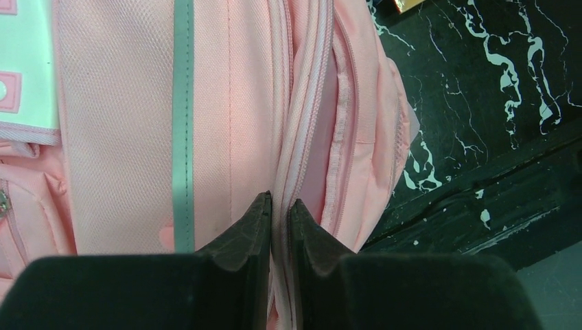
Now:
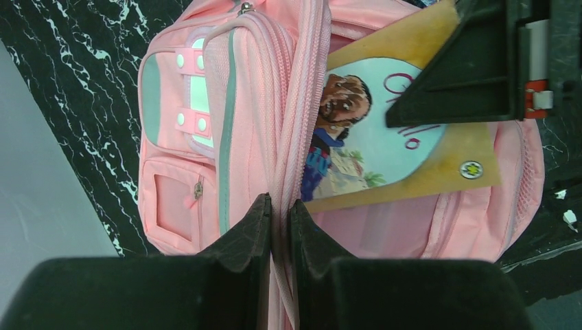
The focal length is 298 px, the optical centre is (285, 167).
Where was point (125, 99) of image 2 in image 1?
out of view
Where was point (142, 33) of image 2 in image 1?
out of view
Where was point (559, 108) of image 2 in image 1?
moved
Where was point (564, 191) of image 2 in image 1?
[482, 191]
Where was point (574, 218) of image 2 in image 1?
[488, 217]
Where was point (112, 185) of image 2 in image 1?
out of view
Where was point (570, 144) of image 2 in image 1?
[489, 145]
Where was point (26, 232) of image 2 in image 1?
out of view
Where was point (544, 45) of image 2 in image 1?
out of view
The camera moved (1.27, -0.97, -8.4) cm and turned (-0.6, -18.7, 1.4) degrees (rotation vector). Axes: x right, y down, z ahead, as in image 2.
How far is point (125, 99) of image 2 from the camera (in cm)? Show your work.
In image 1: out of view, so can't triangulate
Estimated depth ≈ 49.0 cm
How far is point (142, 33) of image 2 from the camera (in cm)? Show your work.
In image 1: out of view, so can't triangulate
Estimated depth ≈ 46.4 cm
